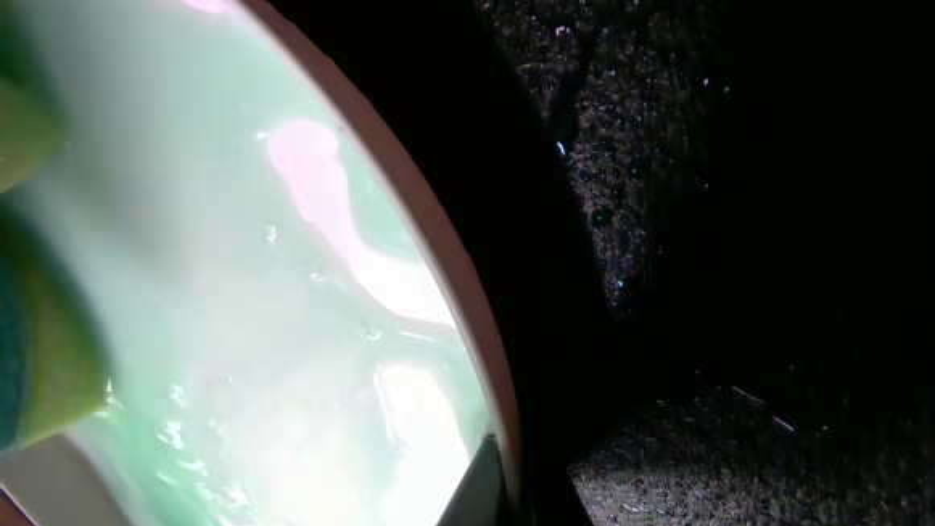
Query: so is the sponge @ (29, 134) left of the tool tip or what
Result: Yes
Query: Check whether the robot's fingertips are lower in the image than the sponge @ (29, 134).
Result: Yes.
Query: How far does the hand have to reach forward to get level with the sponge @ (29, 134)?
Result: I'd say 4.5 cm.
